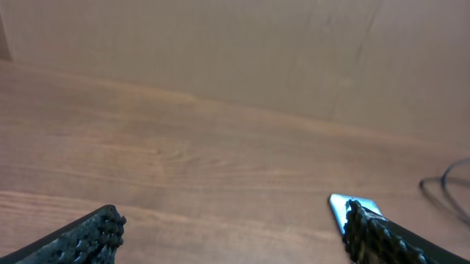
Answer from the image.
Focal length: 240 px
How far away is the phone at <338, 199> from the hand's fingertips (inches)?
The gap is 12.7 inches.
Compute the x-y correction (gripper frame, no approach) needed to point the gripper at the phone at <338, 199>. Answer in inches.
Shift 6.3 inches right and 7.2 inches down.
